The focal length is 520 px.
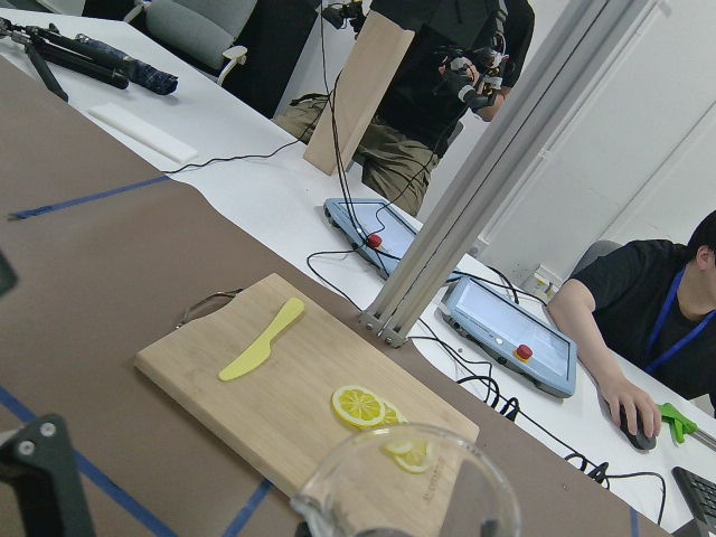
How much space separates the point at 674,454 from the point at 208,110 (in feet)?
4.296

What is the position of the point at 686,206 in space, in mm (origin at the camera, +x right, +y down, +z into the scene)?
(1407, -260, 2220)

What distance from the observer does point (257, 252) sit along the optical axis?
733 mm

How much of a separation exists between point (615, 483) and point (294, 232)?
28.76 inches

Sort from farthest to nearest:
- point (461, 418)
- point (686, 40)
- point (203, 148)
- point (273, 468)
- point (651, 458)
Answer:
point (686, 40) > point (203, 148) > point (651, 458) > point (461, 418) > point (273, 468)

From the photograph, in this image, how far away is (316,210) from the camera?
1.153 m

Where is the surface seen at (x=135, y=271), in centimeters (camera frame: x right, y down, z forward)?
(-25.6, 0.5, 59.4)

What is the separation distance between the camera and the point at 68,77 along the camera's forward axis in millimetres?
1102

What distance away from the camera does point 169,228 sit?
68.3cm

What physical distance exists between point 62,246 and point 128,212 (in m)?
0.115

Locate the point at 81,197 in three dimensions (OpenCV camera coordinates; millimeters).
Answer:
(-350, -87, 650)

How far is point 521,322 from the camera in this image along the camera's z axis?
112.0 centimetres

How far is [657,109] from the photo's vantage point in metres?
2.133

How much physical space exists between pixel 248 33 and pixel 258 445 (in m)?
2.433

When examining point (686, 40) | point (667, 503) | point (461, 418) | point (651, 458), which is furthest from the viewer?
point (686, 40)

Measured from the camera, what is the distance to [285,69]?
2.497 meters

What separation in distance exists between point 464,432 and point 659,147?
2061 millimetres

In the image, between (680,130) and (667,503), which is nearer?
(667,503)

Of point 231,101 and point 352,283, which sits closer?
point 352,283

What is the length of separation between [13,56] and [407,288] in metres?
0.954

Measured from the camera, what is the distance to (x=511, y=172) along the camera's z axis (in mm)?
570

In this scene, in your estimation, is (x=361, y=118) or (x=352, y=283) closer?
(x=352, y=283)

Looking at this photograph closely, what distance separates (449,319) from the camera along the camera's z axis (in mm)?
1026
